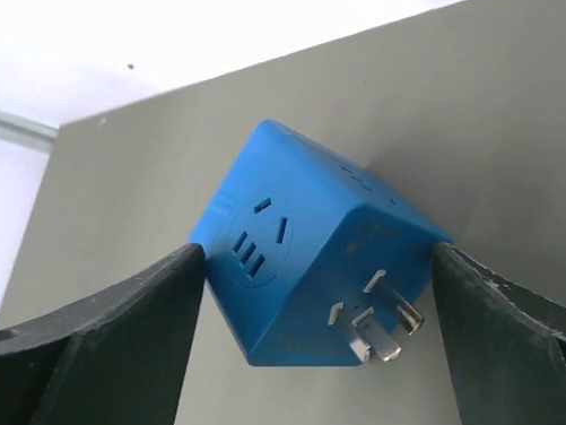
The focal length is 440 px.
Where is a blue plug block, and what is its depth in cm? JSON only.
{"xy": [319, 253], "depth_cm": 11.2}
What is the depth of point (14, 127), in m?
0.535
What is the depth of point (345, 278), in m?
0.123
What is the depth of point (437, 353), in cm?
14.7
